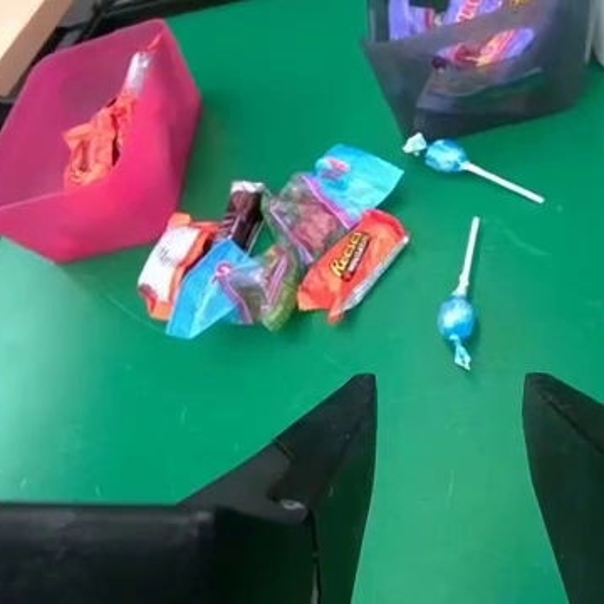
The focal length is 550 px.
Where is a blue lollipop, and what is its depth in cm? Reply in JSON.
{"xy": [457, 311], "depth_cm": 27.5}
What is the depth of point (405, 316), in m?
0.30
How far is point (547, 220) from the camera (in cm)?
30.9
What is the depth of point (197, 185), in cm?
41.3
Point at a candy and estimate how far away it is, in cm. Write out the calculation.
Position in the image: (341, 275)
Edge pixels: (310, 309), (398, 221)
Apparent size = sqrt((398 - 310)**2 + (309 - 221)**2) = 124 px
Actual size ~ 7.2 cm
Depth = focal length * actual size / apparent size = 550 * 7.2 / 124 = 31.9 cm
